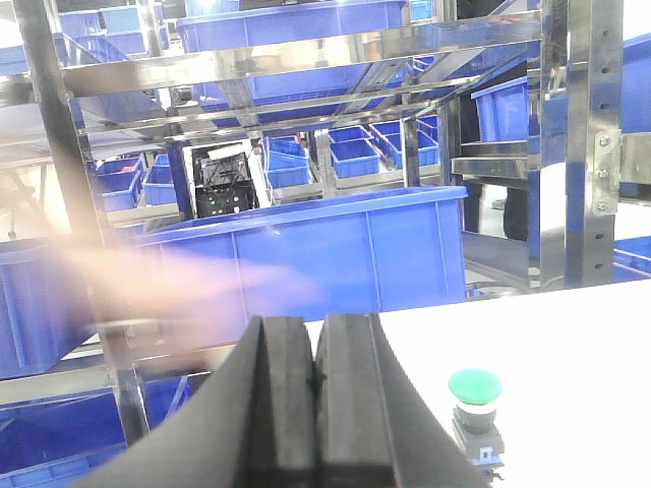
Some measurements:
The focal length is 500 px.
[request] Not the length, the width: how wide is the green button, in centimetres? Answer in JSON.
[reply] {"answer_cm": 3.6}
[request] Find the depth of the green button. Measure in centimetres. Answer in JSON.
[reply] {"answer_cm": 35.2}
